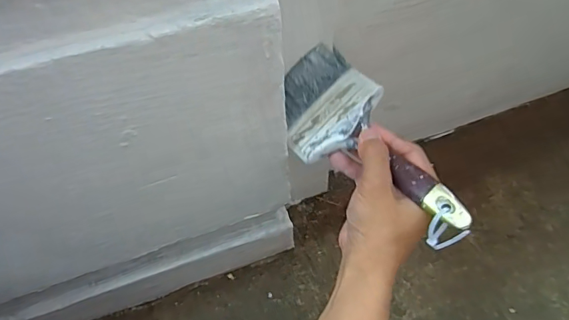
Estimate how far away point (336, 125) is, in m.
0.341
